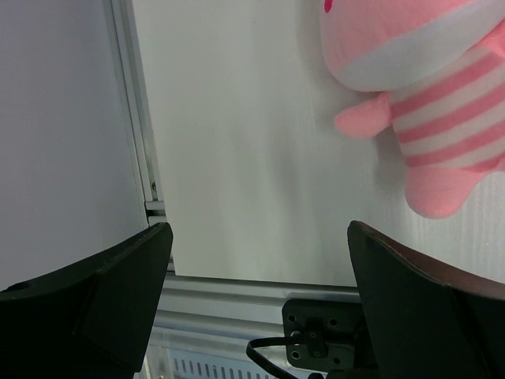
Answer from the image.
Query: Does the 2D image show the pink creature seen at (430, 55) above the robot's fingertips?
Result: Yes.
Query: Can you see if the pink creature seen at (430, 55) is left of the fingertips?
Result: no
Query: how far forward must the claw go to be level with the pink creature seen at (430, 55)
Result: About 0.084 m.
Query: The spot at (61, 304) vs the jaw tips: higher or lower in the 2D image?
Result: Lower.
